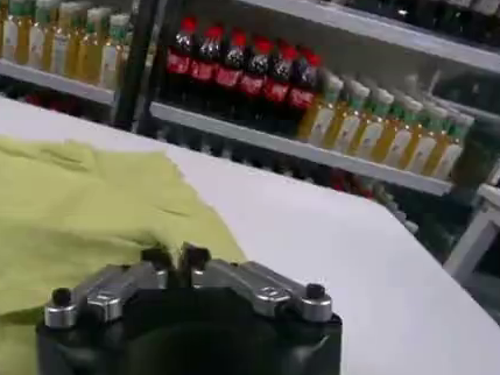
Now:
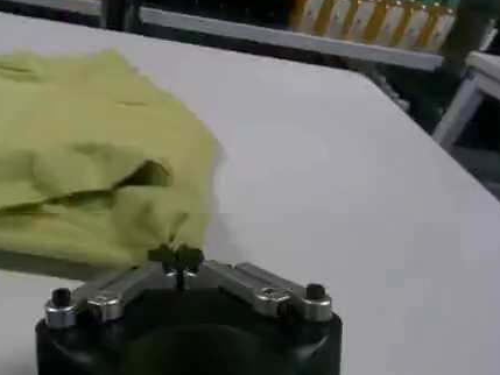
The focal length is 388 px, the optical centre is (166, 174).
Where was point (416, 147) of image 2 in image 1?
[454, 305]
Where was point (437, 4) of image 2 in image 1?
[444, 132]
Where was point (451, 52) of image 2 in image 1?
[459, 181]
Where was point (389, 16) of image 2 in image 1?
[398, 139]
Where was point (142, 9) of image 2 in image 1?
[154, 104]
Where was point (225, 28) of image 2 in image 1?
[234, 131]
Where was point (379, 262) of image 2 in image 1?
out of view
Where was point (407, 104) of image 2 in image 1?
[415, 227]
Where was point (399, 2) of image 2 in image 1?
[407, 127]
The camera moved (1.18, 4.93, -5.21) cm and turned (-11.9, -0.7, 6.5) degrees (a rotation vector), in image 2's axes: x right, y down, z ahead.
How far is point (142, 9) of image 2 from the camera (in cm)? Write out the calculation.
Same point in image 1: (154, 104)
Lens distortion: small
Corrected for the turn = (154, 104) rotated by (11.9, 0.7, -6.5) degrees = (145, 18)
Disparity in y = 18 − 9 = 9 px, too small to triangulate
Estimated depth ≈ 107.6 cm
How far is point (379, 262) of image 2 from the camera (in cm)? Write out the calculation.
Same point in image 1: out of view, so can't triangulate
Estimated depth ≈ 28.3 cm
